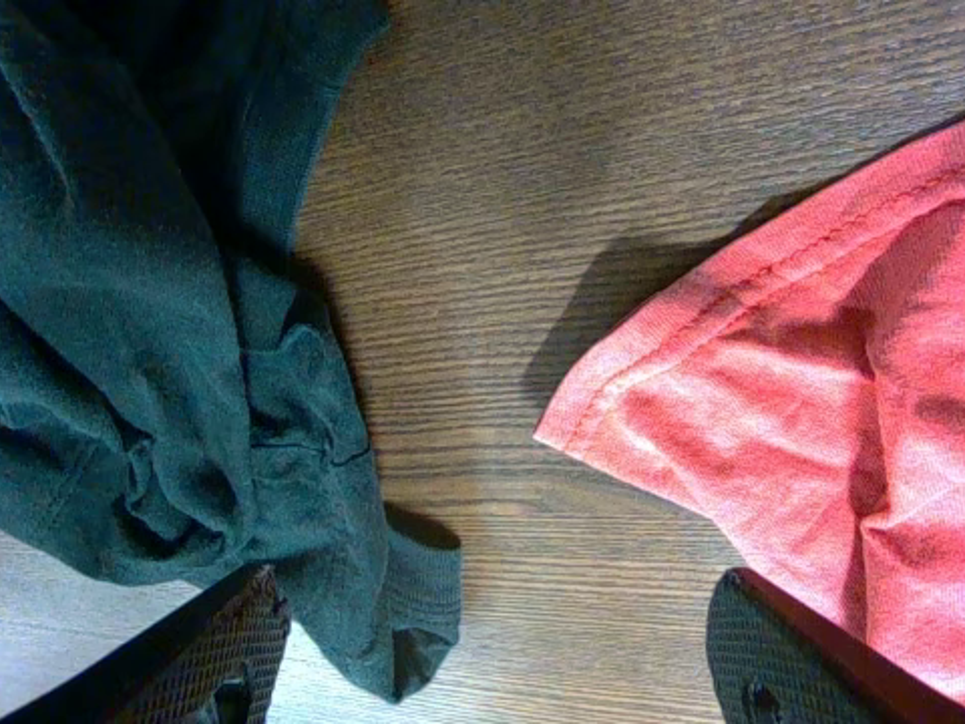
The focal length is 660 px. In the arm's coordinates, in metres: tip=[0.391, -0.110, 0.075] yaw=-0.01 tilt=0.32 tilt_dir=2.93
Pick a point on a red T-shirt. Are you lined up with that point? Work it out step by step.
Red T-shirt: pixel (903, 363)
Spot straight below the gripper: (589, 400)
Offset right in the image: about 0.064 m
Offset up in the image: about 0.020 m
Image right, in the arm's axes = (cos(yaw), sin(yaw)) = (cos(-0.01), sin(-0.01)) = (1.000, -0.010)
Image up, in the arm's axes = (-sin(yaw), cos(yaw)) = (0.010, 1.000)
Move = offset right * image right + offset up * image up = 0.064 * (1.000, -0.010) + 0.020 * (0.010, 1.000) = (0.064, 0.019) m
Target = tip + move = (0.391, -0.110) + (0.064, 0.019) = (0.455, -0.091) m
Distance to move = sqrt(0.064^2 + 0.019^2) = 0.067 m
Lined up (within 0.02 m)? 0.067 >= 0.02, so no
